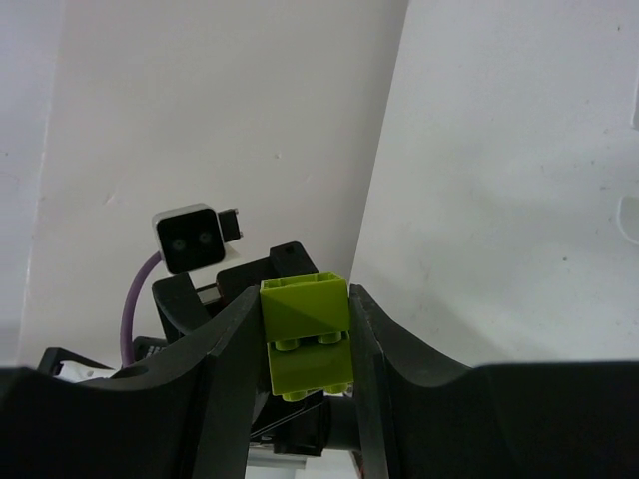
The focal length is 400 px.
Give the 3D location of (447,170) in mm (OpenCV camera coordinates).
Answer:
(137, -78, 425)

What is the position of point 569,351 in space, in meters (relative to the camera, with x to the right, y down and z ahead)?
(0.150, 0.066, 0.236)

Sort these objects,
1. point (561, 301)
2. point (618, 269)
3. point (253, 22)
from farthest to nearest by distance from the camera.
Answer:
point (253, 22)
point (561, 301)
point (618, 269)

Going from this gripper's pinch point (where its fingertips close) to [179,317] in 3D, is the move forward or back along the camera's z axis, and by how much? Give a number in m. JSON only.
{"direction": "forward", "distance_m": 0.065}

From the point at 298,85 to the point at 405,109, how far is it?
0.229 meters

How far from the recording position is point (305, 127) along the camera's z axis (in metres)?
0.726

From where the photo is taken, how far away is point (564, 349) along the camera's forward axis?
0.241 m

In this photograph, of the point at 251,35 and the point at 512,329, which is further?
the point at 251,35

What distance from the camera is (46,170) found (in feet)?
2.147

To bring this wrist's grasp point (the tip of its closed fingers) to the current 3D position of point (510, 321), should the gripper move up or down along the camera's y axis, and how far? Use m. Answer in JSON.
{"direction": "down", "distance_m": 0.040}

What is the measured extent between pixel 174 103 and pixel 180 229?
505mm

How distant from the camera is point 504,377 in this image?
0.108 feet

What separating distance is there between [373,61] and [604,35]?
52.4cm

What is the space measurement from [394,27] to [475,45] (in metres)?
0.366

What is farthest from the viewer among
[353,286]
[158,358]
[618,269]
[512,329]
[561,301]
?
[512,329]

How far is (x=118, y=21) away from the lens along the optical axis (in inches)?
25.23

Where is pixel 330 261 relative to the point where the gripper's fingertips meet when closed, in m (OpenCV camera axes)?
(0.024, 0.020, 0.634)

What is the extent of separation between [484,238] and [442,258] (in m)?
0.071

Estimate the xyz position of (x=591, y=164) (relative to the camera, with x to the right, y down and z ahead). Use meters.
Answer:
(0.169, -0.049, 0.244)

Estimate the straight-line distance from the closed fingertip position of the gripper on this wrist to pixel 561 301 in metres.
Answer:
0.187

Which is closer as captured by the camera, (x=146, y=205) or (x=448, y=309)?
(x=448, y=309)

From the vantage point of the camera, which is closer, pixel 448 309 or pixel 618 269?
pixel 618 269

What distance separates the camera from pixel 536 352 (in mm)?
261

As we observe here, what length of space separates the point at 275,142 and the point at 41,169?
0.394 metres

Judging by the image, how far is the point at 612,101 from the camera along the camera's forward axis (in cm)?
23.6

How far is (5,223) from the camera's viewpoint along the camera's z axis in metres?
0.652

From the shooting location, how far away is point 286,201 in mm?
745
